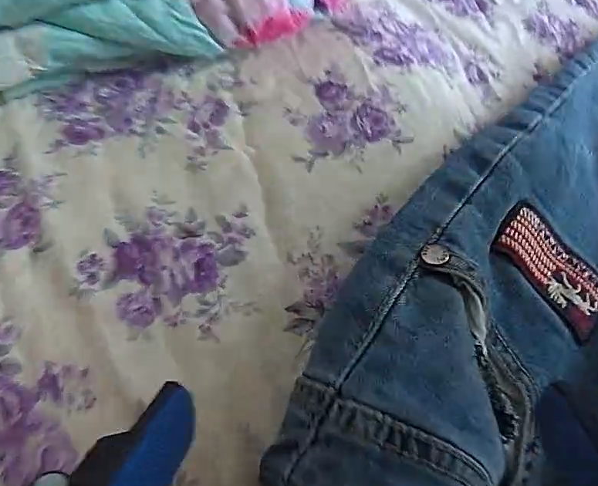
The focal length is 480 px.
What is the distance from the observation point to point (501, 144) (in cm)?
19.1

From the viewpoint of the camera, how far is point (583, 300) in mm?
170

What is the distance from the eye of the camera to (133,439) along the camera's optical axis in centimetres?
8.6

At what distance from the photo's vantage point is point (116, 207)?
0.591 ft

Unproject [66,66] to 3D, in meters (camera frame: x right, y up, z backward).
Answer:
(-0.114, 0.084, -0.198)

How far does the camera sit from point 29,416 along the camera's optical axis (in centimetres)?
14.0

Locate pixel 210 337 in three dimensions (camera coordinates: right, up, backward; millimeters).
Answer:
(-31, -33, -162)

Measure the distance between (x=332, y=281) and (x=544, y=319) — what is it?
0.276 ft

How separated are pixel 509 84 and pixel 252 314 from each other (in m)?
0.208

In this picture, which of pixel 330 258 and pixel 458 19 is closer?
pixel 330 258

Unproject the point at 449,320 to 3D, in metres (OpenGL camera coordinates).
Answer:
(0.047, -0.024, -0.142)

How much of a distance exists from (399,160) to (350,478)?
0.132 m

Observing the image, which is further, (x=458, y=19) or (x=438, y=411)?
(x=458, y=19)

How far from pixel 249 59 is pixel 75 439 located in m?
0.184

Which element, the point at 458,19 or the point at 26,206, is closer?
the point at 26,206

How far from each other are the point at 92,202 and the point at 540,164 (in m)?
0.193

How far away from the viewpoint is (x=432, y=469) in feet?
0.389

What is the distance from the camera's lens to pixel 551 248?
176 mm

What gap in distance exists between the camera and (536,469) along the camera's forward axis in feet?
0.463

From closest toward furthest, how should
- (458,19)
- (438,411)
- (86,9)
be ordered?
1. (438,411)
2. (86,9)
3. (458,19)

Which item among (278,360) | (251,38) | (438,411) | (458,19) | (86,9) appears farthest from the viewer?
(458,19)

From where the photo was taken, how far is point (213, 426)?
148mm

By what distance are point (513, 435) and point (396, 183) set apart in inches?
4.34
